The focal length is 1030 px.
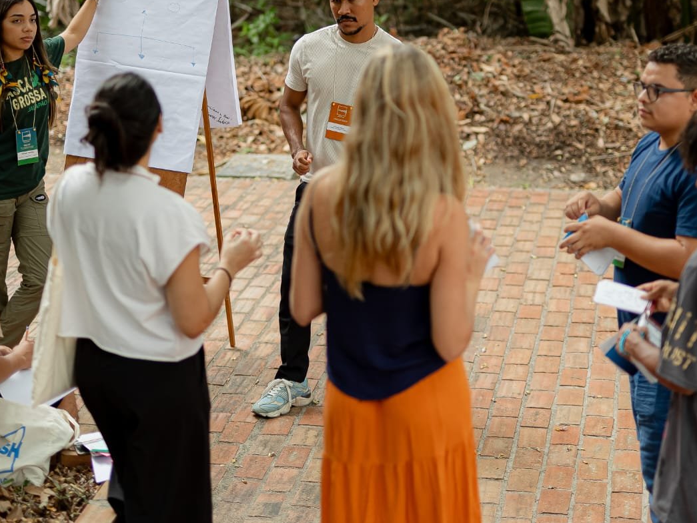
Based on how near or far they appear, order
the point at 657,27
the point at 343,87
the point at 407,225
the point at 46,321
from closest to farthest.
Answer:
the point at 407,225 → the point at 46,321 → the point at 343,87 → the point at 657,27

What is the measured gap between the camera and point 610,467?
478cm

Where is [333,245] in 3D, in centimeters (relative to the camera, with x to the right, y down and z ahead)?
(-4, -4, 294)

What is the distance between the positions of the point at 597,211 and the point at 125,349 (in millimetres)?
1940

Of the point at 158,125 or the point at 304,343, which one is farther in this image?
the point at 304,343

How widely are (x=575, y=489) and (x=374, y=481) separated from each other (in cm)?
171

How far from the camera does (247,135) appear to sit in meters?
9.84

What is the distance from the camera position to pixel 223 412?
5.26 metres

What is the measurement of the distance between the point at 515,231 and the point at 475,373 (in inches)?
85.9

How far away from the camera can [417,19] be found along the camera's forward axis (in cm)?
1227

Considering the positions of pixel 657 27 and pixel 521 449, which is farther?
pixel 657 27

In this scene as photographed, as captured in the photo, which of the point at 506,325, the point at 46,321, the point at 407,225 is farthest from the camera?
the point at 506,325

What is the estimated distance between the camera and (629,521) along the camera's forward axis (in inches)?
172

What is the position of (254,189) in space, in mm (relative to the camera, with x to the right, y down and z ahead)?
(-788, -606, 8616)

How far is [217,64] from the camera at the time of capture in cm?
533

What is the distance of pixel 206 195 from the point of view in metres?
8.50

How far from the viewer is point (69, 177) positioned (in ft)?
10.4

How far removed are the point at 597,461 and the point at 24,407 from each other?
257 centimetres

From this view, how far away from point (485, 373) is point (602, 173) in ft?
11.8

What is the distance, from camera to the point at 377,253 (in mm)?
2855

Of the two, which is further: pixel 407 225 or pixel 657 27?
pixel 657 27

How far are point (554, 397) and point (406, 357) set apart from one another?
8.43ft

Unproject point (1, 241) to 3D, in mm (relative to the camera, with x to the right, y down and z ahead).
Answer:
(-1702, -99, 4992)
